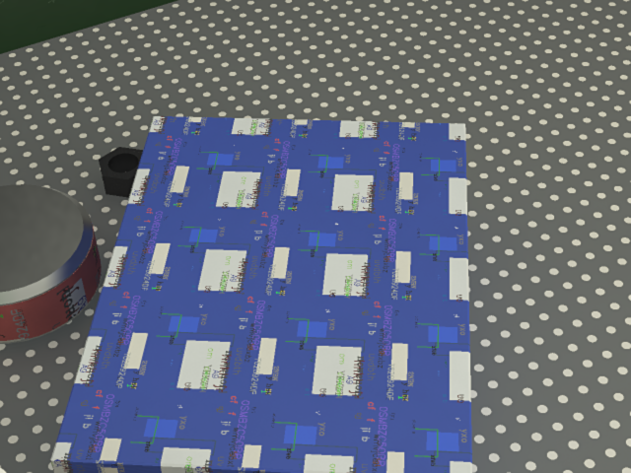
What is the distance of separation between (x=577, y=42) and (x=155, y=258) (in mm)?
348

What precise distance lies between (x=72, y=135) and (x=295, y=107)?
132 millimetres

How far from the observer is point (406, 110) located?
2.234 ft

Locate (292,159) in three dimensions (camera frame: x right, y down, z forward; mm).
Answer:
(-11, -37, 553)

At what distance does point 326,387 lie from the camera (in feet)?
1.479

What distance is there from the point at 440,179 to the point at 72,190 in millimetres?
217

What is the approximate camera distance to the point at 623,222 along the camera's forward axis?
605mm

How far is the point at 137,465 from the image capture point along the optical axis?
428 mm

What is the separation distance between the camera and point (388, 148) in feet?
1.826

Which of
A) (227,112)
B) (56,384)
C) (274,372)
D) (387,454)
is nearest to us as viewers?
(387,454)

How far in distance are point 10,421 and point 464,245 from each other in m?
0.220

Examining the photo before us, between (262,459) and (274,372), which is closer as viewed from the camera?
(262,459)

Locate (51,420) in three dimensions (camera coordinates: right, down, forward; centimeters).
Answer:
(-12.0, 8.3, 52.3)

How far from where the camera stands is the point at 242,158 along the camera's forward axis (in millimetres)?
555

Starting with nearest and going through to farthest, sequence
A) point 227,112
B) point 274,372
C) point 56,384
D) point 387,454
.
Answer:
point 387,454 → point 274,372 → point 56,384 → point 227,112

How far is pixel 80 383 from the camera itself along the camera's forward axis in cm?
45.6

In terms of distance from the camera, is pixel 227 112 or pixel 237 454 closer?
pixel 237 454

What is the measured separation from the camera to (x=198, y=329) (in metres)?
0.475

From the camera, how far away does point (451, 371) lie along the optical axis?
455 mm

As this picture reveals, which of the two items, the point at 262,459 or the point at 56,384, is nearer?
the point at 262,459

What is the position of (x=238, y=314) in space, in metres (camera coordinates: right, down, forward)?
(-0.032, 0.033, 0.480)

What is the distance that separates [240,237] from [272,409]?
3.85 inches

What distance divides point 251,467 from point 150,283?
0.352 feet
